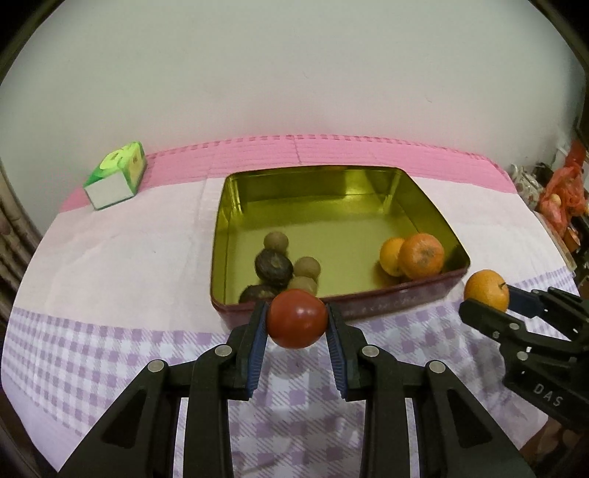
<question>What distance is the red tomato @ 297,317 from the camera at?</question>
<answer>roughly 4.0 in</answer>
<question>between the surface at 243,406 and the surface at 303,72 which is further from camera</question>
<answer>the surface at 303,72</answer>
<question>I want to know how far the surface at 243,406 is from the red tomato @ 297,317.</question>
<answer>roughly 4.2 in</answer>
